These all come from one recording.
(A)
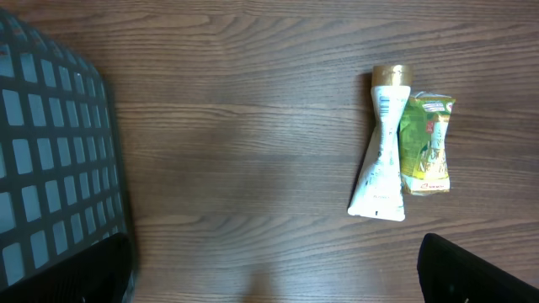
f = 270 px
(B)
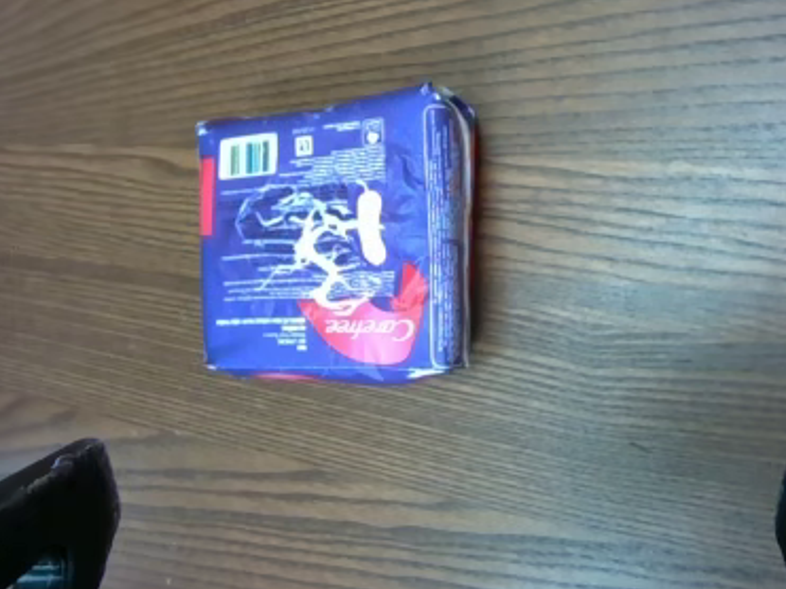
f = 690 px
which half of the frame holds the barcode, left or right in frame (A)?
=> right
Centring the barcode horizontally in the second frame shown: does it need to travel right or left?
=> right
